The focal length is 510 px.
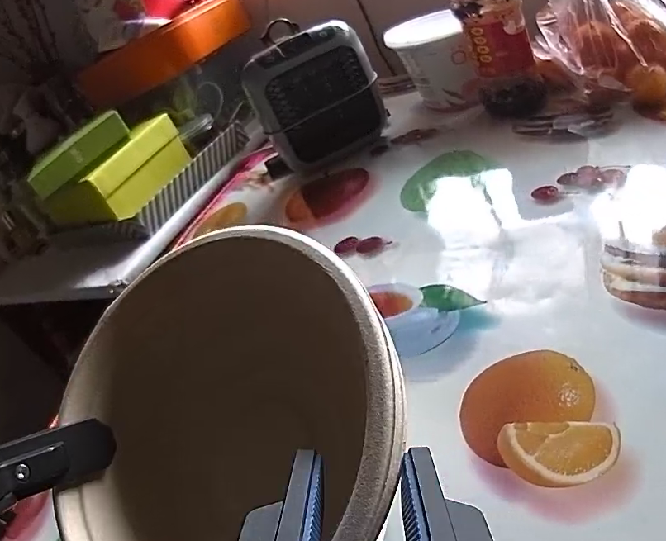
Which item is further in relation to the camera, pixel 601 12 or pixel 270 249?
pixel 601 12

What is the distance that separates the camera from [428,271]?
32.2 cm

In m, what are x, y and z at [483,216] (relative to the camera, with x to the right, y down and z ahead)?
(0.104, -0.039, 0.342)

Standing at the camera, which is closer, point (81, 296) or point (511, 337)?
point (511, 337)

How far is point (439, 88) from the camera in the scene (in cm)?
50.0

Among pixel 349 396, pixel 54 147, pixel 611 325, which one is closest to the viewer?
pixel 349 396

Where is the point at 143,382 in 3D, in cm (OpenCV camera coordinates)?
(-7.3, 4.2, 18.3)

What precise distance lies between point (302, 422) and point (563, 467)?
0.368 ft

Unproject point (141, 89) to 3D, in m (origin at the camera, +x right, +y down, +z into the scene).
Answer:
(-0.298, -0.289, 0.724)

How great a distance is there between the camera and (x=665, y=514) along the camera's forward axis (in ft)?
0.49

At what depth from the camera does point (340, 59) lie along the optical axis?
45.0 cm

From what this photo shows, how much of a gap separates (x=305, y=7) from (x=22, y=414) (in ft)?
3.55

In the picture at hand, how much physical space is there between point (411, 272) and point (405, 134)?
22.8 centimetres

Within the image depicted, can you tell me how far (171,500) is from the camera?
0.553 ft

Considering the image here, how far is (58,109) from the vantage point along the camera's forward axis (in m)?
0.89

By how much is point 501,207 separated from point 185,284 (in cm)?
24.0

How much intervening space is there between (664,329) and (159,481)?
23.9 centimetres

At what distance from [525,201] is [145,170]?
1.621ft

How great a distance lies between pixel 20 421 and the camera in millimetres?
1035

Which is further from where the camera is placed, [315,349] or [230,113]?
[230,113]

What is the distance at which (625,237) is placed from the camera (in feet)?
0.89

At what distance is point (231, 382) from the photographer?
7.40 inches

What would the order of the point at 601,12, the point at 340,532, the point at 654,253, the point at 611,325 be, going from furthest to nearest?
the point at 601,12 → the point at 654,253 → the point at 611,325 → the point at 340,532
